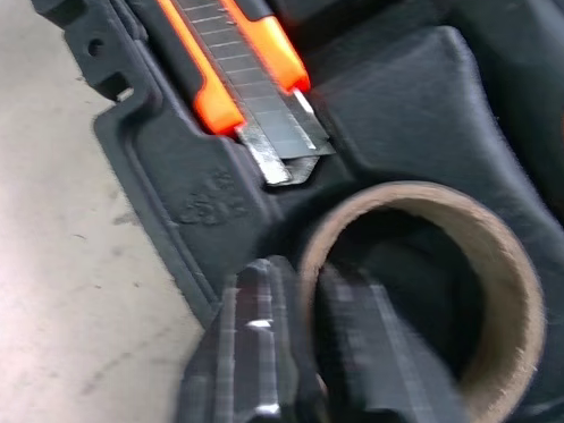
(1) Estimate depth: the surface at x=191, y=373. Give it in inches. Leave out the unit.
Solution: 2.4
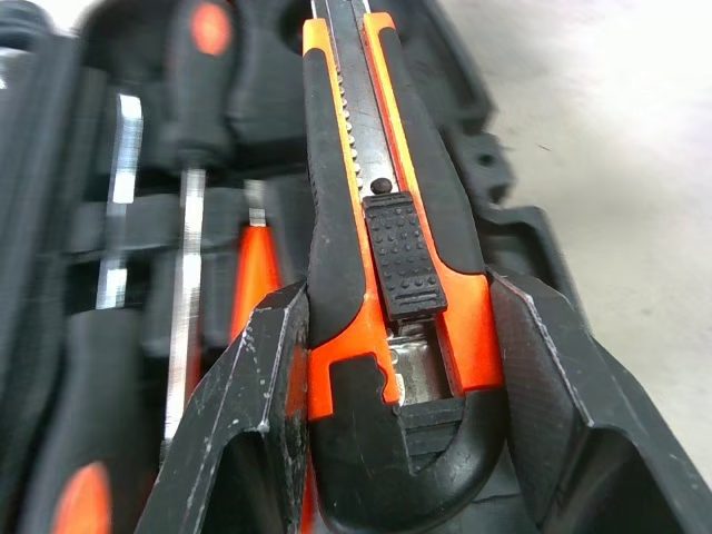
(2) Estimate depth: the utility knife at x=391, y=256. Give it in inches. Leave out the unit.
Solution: 3.4
